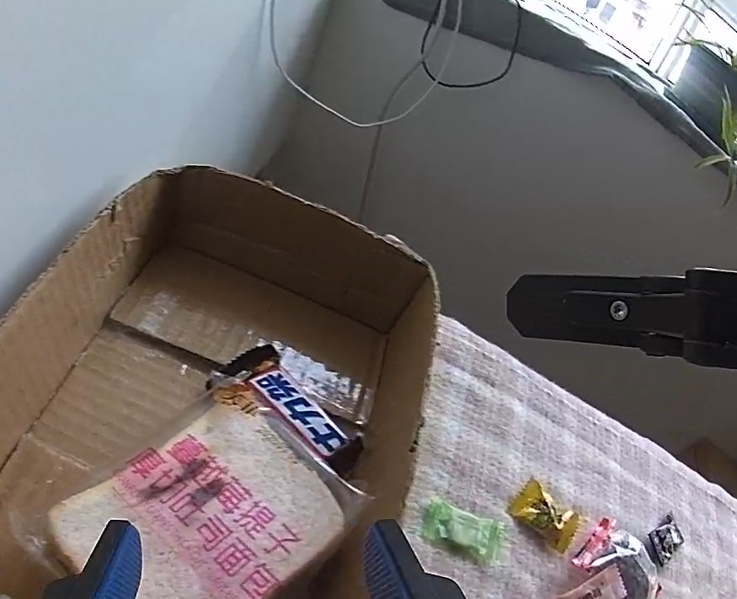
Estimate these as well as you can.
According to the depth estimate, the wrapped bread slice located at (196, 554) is 15.9 centimetres from the camera.
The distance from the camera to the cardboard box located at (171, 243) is 31.2 centimetres.
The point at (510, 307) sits 15.3 centimetres from the camera.
